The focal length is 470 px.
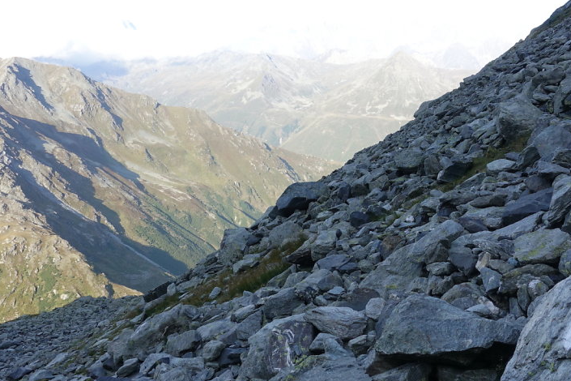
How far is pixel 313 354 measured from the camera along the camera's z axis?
8.96 m

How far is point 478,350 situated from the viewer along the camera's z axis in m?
6.21

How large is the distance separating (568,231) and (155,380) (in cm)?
1010

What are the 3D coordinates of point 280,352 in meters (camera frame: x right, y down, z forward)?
(-0.08, 3.23, 9.25)

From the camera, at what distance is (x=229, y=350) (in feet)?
38.4

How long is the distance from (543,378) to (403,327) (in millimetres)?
2381

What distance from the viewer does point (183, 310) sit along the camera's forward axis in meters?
17.1

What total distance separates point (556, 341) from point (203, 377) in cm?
828

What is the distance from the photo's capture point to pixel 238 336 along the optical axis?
12.4 metres

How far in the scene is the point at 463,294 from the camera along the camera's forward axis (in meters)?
8.44

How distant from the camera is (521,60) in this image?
36.3 meters

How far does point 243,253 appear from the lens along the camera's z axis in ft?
93.8

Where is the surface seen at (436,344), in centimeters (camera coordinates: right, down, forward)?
(219, 223, 650)

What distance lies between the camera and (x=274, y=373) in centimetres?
904

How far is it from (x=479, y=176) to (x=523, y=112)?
542 centimetres

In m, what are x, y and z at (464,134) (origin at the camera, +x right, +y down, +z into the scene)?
(9.37, -2.94, 23.66)

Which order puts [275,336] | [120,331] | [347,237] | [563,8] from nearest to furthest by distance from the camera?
[275,336]
[347,237]
[120,331]
[563,8]

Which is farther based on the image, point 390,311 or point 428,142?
point 428,142

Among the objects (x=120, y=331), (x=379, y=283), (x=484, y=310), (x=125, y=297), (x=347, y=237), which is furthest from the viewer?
(x=125, y=297)

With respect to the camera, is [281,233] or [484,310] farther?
[281,233]

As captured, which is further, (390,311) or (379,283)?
(379,283)

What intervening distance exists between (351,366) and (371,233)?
973 cm

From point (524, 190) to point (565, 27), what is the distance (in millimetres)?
30111
